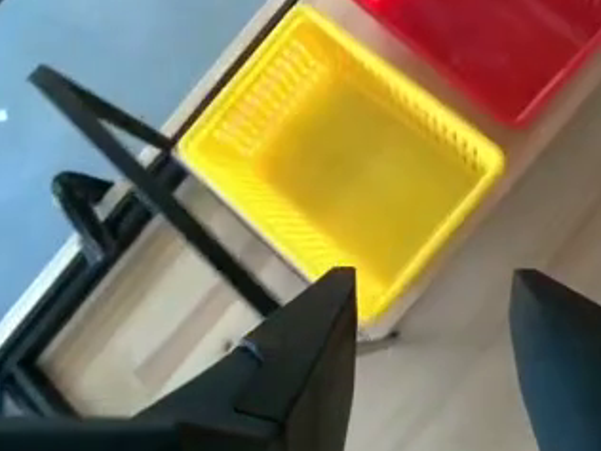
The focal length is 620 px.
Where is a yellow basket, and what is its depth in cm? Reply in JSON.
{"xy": [352, 168], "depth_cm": 39.5}
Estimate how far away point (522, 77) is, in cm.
41.0
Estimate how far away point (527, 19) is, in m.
0.415
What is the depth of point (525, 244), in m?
0.411
